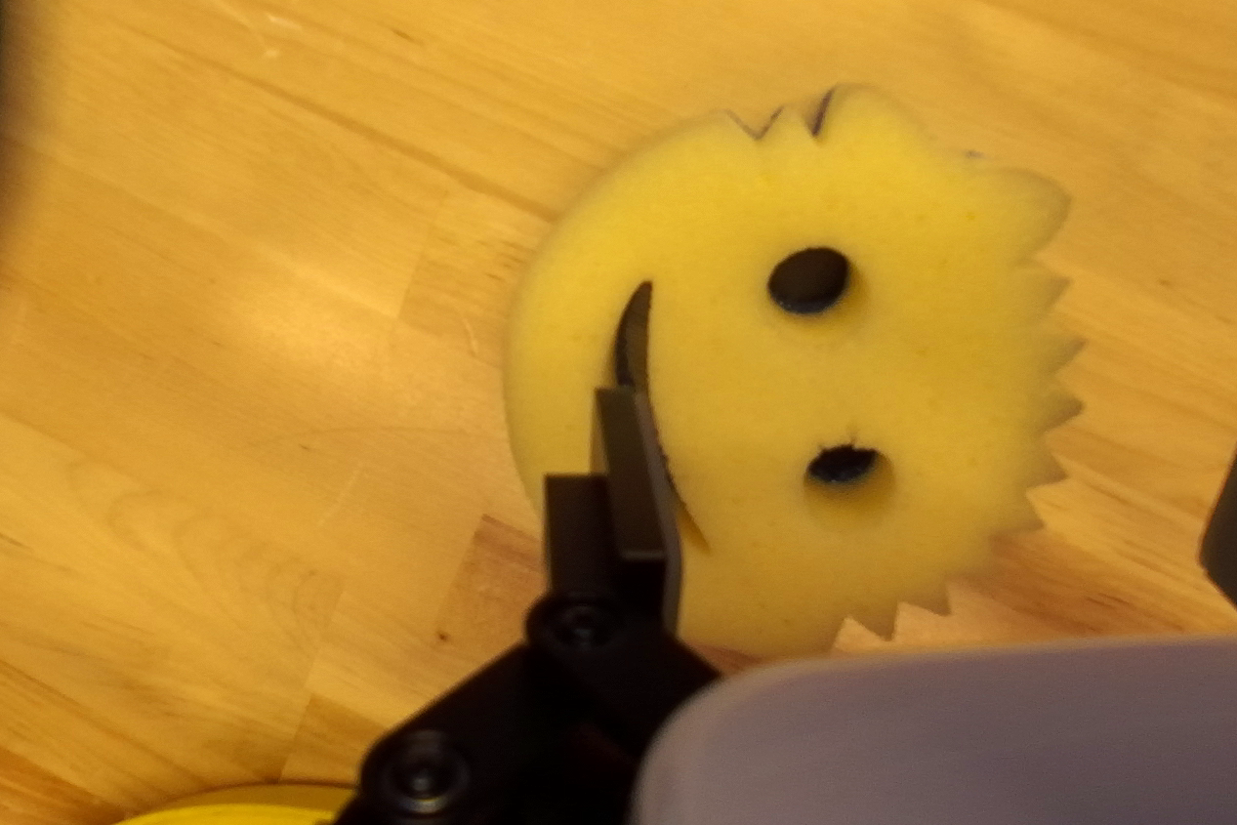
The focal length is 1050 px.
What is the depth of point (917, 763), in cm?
7.1
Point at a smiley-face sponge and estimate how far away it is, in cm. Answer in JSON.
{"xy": [859, 350], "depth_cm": 18.7}
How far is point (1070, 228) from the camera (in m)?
0.20
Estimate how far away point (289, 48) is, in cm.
22.6
